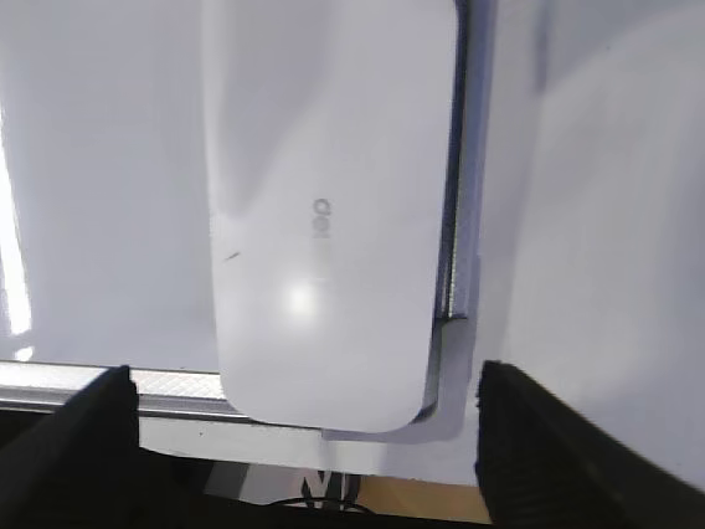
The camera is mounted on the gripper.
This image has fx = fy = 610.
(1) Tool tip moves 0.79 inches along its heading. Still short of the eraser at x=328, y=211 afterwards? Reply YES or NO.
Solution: YES
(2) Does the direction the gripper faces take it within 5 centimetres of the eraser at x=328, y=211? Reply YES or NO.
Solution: YES
